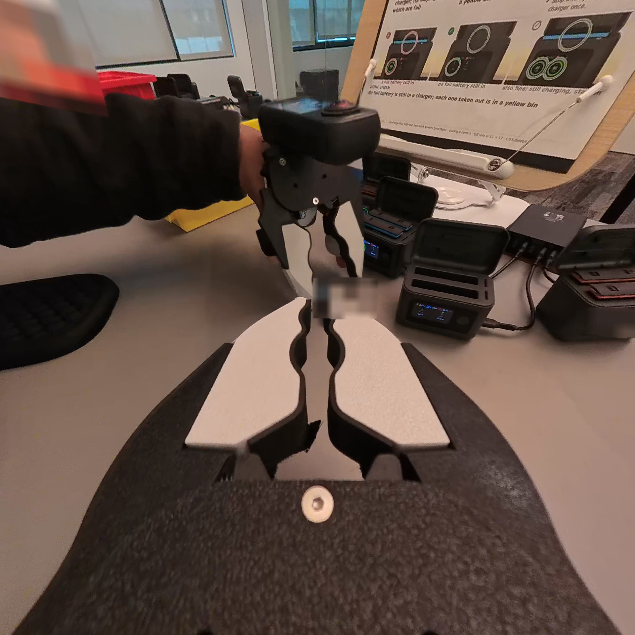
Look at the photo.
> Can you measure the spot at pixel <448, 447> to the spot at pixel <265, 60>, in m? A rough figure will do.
4.76 metres.
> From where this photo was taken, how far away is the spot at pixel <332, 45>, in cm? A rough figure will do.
396 centimetres.
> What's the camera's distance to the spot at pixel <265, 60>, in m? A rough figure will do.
3.40 metres.
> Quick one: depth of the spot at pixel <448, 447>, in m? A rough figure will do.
0.06 metres.
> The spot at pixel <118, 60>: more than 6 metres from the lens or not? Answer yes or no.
No.
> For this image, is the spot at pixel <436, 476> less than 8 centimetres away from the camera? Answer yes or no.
Yes.
